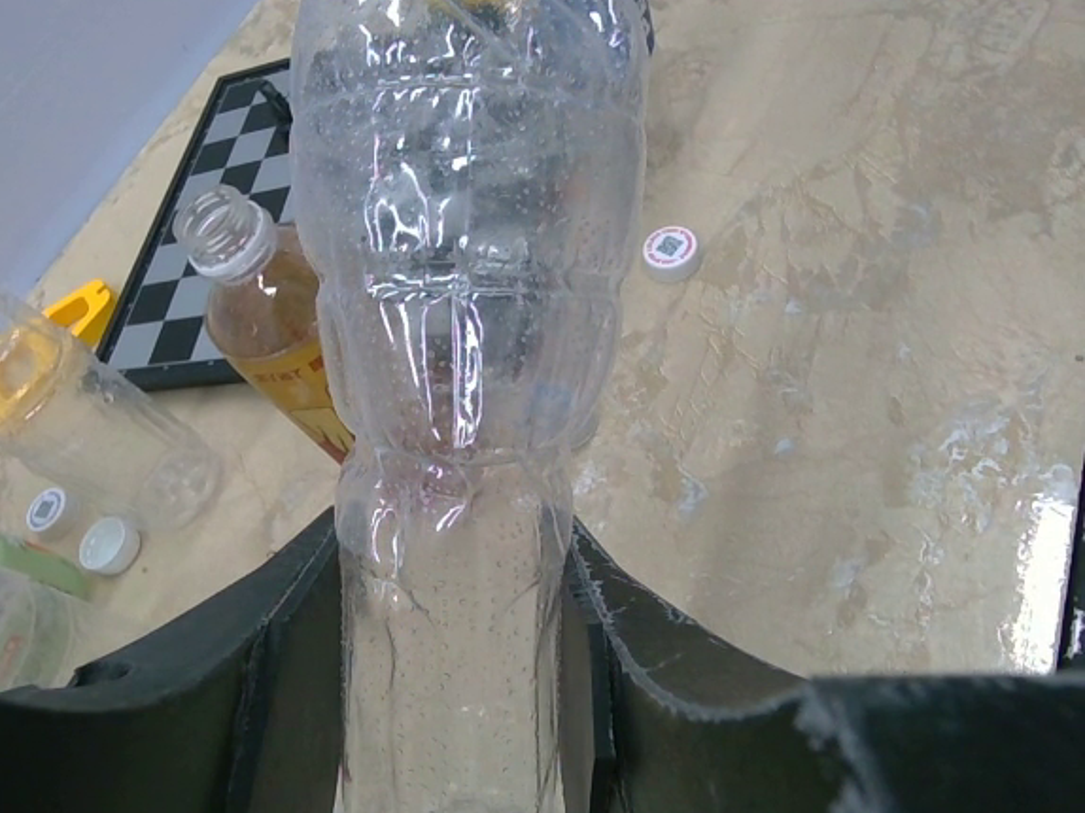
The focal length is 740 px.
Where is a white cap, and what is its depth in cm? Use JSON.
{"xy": [671, 248], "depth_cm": 39.1}
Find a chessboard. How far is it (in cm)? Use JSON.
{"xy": [159, 346], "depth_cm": 47.6}
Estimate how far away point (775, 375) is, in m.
0.346
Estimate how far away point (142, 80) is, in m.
0.681
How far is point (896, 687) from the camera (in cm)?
3.4
